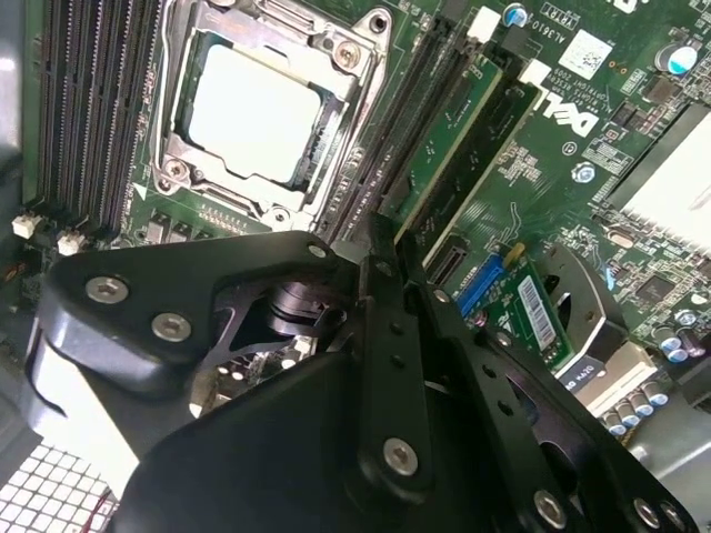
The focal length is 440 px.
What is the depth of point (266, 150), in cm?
16.9
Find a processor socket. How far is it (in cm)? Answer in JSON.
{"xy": [278, 83], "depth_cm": 15.5}
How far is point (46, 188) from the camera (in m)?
0.194
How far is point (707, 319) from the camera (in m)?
0.194
